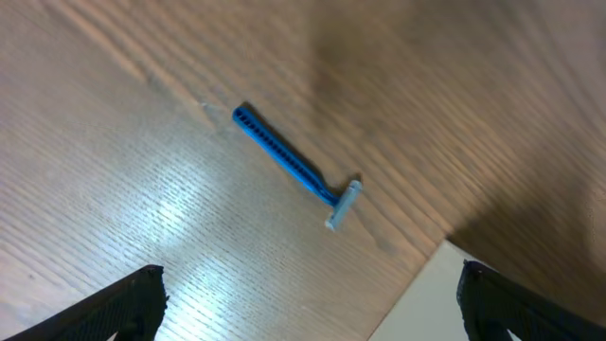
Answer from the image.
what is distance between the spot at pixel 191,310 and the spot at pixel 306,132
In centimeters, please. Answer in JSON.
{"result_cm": 18.2}
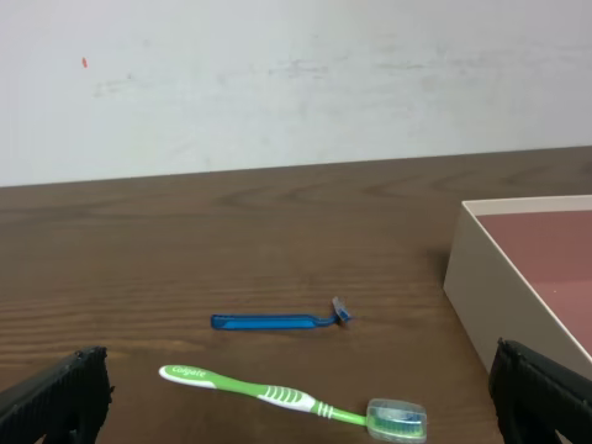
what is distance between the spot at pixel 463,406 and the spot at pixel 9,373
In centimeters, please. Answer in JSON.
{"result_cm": 33.3}
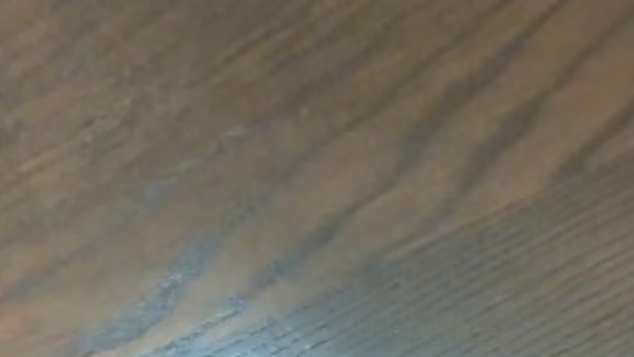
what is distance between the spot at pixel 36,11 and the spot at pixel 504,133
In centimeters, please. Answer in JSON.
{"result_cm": 16.9}
